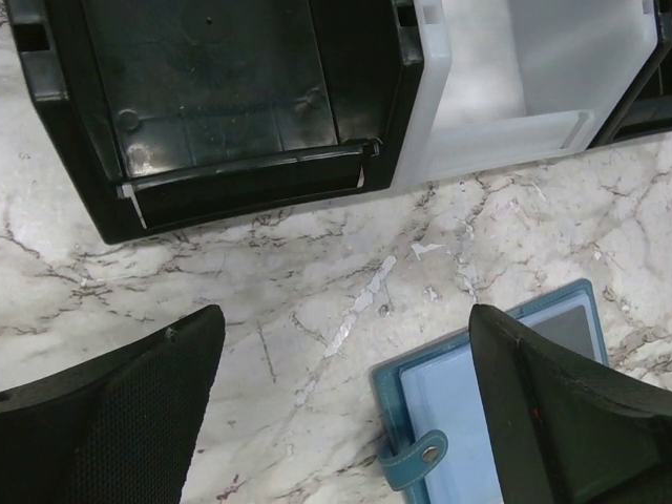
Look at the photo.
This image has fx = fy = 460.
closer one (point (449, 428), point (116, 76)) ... point (116, 76)
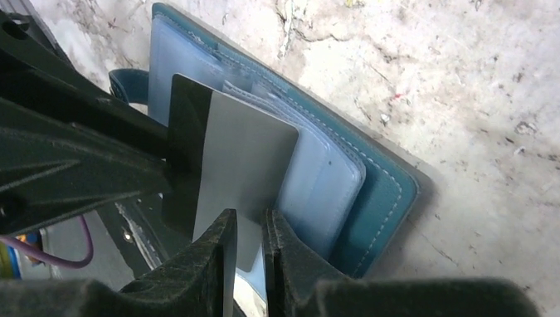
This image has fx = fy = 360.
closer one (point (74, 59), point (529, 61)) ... point (529, 61)
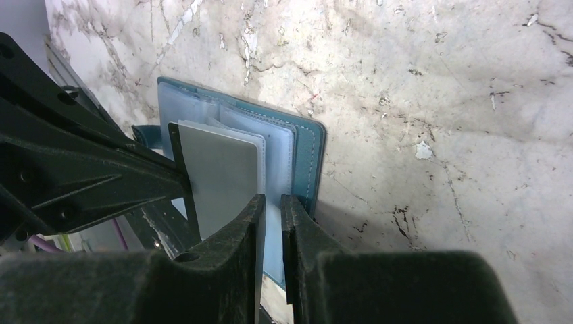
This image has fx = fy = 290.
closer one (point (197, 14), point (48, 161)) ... point (48, 161)
